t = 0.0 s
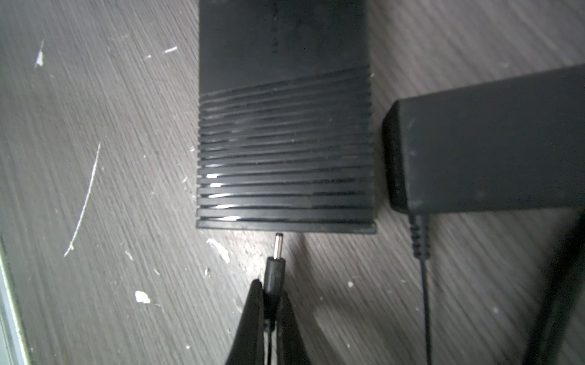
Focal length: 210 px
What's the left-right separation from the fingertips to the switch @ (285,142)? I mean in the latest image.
right: 0.3 centimetres
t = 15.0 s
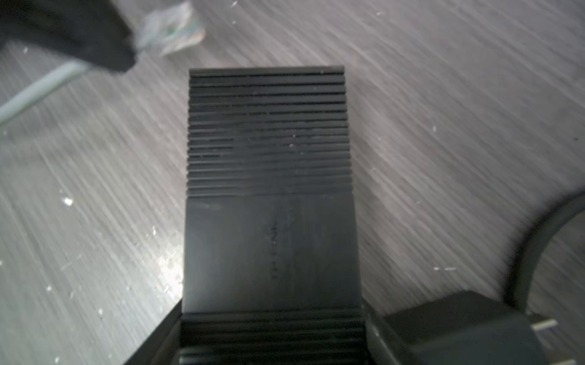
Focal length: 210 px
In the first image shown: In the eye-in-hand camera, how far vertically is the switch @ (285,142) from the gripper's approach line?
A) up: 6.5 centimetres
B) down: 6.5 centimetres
A
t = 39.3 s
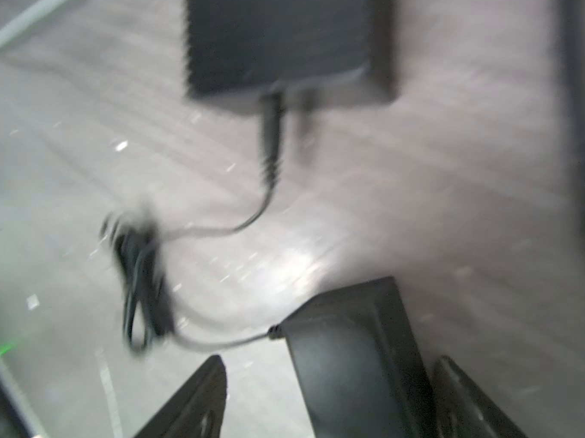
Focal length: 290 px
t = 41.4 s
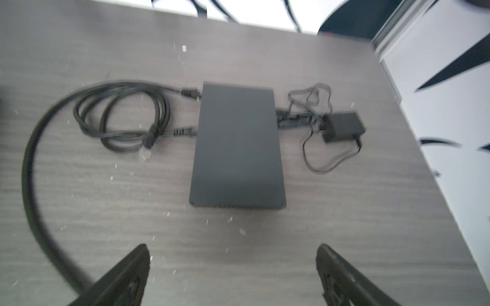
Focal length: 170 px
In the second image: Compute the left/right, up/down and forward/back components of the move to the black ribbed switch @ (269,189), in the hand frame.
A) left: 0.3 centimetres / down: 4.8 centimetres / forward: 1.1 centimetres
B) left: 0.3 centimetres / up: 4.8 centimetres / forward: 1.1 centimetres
B
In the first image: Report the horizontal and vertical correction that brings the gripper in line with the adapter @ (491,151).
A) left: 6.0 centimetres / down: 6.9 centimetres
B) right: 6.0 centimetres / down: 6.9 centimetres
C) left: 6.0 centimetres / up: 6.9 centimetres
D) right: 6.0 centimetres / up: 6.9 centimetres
D
